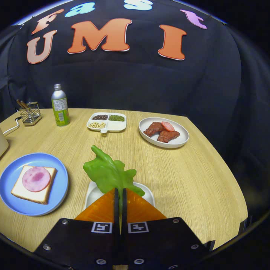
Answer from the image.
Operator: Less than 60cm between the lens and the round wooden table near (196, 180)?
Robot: Yep.
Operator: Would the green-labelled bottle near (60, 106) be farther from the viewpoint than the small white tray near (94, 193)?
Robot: Yep.
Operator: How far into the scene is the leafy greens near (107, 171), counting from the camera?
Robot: 15.7cm.
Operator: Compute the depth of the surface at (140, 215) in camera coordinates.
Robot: 8.0cm.
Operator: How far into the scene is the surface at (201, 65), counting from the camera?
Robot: 56.3cm.
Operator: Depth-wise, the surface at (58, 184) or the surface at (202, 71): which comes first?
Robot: The surface at (58, 184).
